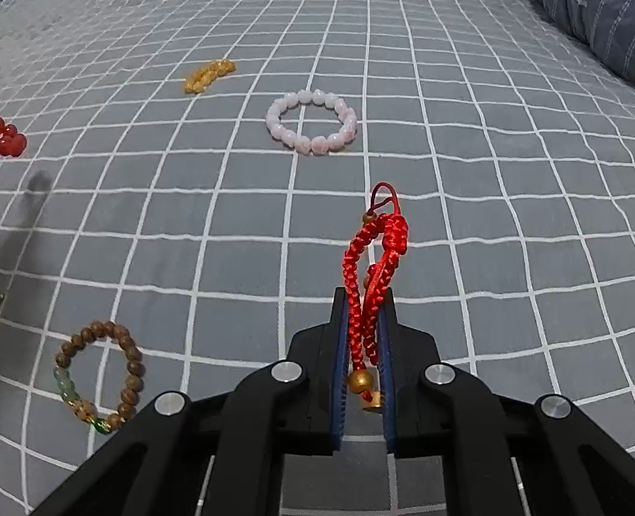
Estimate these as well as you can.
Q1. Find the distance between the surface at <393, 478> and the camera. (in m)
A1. roughly 0.144m

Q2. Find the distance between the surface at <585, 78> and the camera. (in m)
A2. roughly 0.322m

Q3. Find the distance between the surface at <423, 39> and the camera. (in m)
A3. roughly 0.366m

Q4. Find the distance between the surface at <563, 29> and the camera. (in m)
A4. roughly 0.442m

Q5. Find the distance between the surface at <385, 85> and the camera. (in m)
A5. roughly 0.301m

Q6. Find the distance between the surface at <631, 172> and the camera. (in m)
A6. roughly 0.230m

